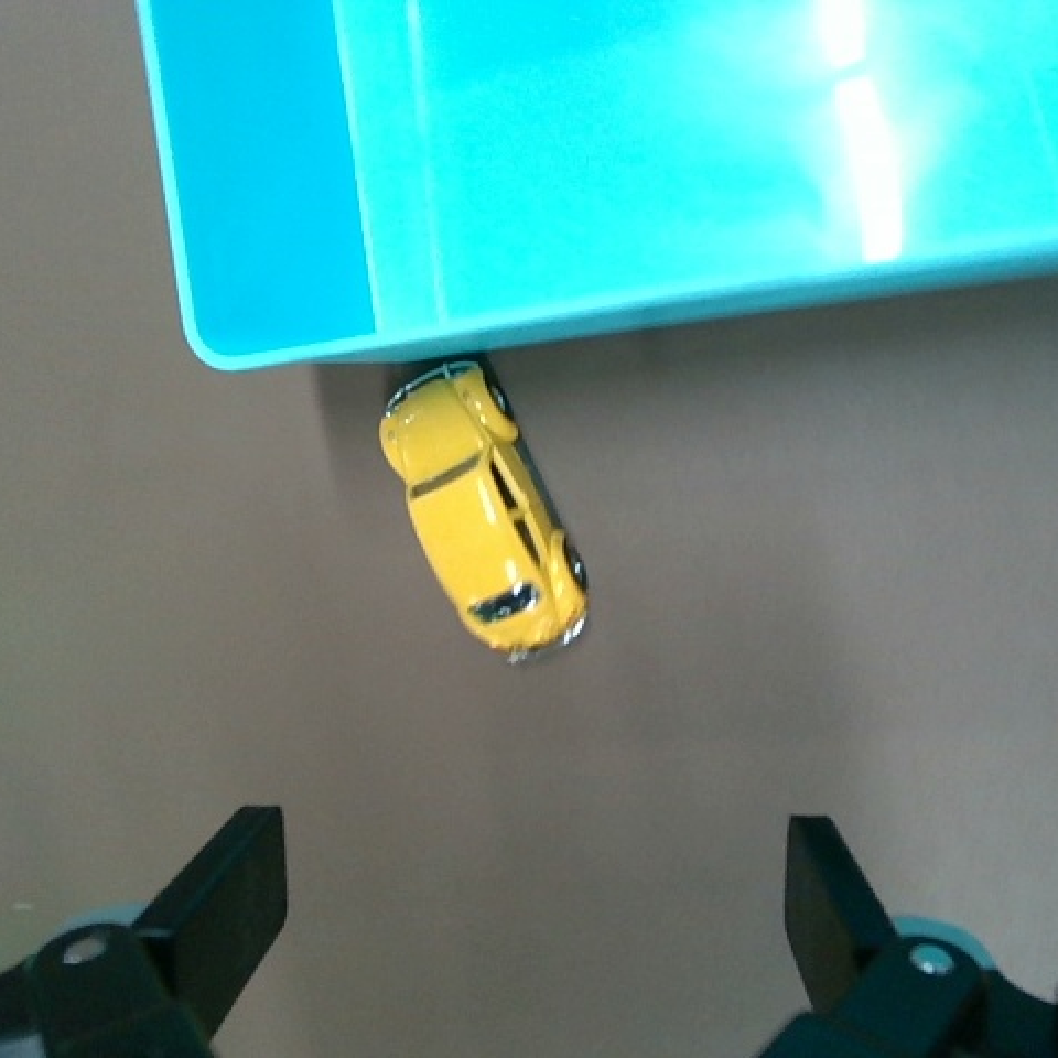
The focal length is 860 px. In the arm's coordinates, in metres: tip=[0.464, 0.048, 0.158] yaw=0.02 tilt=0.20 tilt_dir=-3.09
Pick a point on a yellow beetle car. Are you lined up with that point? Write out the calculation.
Yellow beetle car: pixel (508, 567)
Where the gripper would land: (653, 658)
Offset right in the image ≈ -0.046 m
Offset up in the image ≈ 0.039 m
Image right, in the arm's axes = (cos(yaw), sin(yaw)) = (cos(0.02), sin(0.02)) = (1.000, 0.020)
Image up, in the arm's axes = (-sin(yaw), cos(yaw)) = (-0.020, 1.000)
Move = offset right × image right + offset up × image up = -0.046 × (1.000, 0.020) + 0.039 × (-0.020, 1.000) = (-0.047, 0.038) m
Goal = tip + move = (0.464, 0.048) + (-0.047, 0.038) = (0.417, 0.086) m
Distance to move = √((-0.047)² + 0.038²) = 0.060 m
Lined up (within 0.02 m)? 0.060 ≥ 0.02, so no
